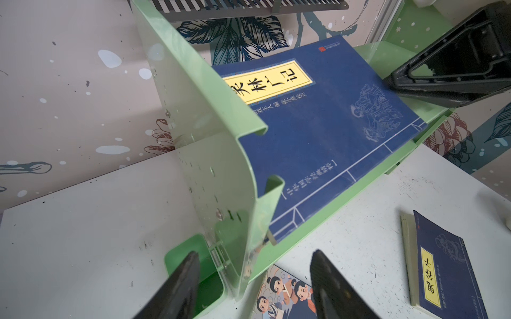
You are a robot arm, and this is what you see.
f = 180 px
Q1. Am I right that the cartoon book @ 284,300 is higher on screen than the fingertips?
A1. No

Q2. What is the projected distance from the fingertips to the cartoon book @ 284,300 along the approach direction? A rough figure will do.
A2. 11 centimetres

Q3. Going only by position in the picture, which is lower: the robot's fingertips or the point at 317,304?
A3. The point at 317,304

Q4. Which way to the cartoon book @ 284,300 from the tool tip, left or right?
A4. Right

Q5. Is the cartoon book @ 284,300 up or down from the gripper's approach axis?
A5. Down

